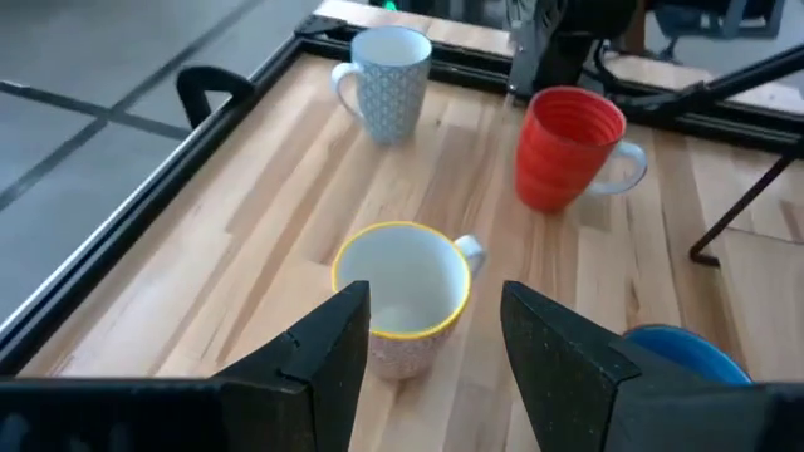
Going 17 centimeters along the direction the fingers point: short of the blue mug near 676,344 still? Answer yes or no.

No.

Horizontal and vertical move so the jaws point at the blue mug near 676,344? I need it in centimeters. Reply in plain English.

15.3 centimeters right and 9.3 centimeters down in the gripper's frame.

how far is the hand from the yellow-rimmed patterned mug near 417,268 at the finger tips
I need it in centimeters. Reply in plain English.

Approximately 17.2 centimeters.

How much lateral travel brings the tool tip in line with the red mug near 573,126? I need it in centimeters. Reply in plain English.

Roughly 15.9 centimeters right for the red mug near 573,126.

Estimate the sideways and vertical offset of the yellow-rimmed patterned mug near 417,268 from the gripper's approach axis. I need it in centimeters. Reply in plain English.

To line the gripper up with the yellow-rimmed patterned mug near 417,268 in its own frame, it should move 0.2 centimeters left and 6.6 centimeters down.

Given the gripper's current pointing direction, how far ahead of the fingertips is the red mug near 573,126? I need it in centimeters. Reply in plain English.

Looks like 32.3 centimeters.

